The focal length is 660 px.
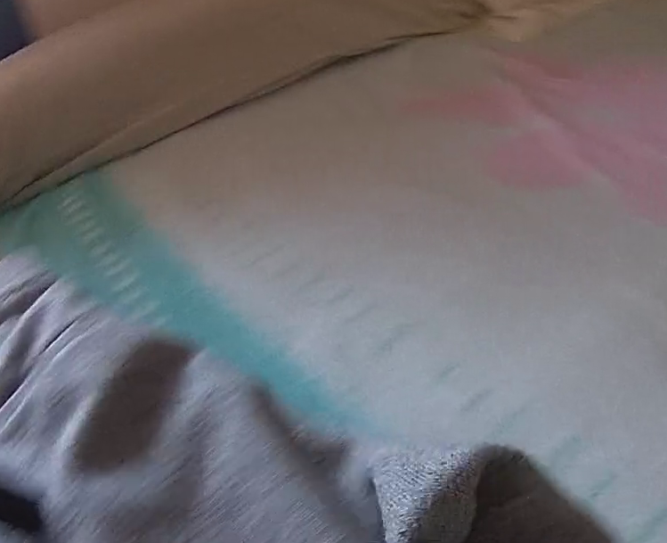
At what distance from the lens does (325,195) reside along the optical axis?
1.378ft

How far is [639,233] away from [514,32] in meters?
0.387

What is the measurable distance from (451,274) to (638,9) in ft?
1.833

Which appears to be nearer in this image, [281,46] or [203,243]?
[203,243]

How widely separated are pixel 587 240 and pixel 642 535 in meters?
0.181

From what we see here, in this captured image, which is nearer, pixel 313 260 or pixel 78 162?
pixel 313 260

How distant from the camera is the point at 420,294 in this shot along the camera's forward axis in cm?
32.1

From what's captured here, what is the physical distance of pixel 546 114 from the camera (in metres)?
0.475

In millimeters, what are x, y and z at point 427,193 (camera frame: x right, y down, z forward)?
(55, -48, 402)

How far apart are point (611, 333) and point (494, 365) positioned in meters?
0.056

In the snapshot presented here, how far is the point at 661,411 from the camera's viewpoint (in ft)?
0.781

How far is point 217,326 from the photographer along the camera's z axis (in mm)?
328

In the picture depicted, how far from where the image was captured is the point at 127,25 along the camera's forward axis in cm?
56.9

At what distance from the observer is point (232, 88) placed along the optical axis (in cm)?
61.2

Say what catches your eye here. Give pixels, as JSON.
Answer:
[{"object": "pants", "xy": [426, 497]}]

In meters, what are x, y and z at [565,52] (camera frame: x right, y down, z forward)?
(0.206, -0.213, 0.586)

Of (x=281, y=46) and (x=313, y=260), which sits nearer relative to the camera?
(x=313, y=260)

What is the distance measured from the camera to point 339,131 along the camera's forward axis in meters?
0.502
